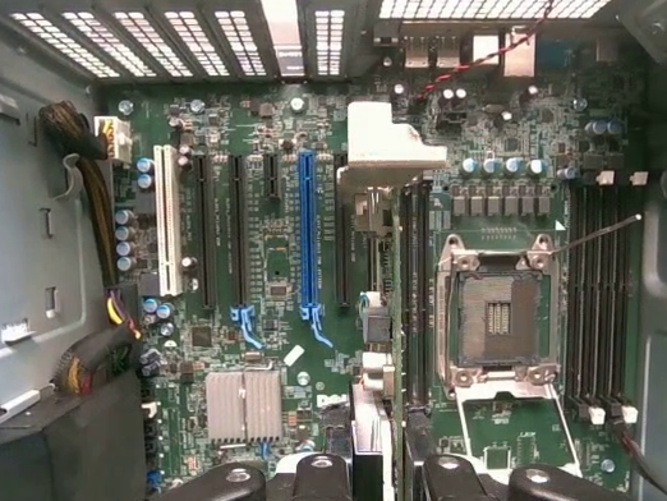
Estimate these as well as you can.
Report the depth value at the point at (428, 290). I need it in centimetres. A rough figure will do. 30 centimeters
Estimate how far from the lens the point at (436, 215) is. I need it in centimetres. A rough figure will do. 30 centimeters
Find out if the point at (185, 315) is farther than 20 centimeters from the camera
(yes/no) yes
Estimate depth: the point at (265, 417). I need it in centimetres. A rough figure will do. 30 centimeters
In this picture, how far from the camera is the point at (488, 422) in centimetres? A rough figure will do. 31 centimeters
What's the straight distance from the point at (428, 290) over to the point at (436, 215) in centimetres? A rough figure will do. 5 centimeters
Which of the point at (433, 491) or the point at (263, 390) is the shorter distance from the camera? the point at (433, 491)
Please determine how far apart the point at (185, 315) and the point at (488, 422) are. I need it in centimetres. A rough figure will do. 20 centimeters
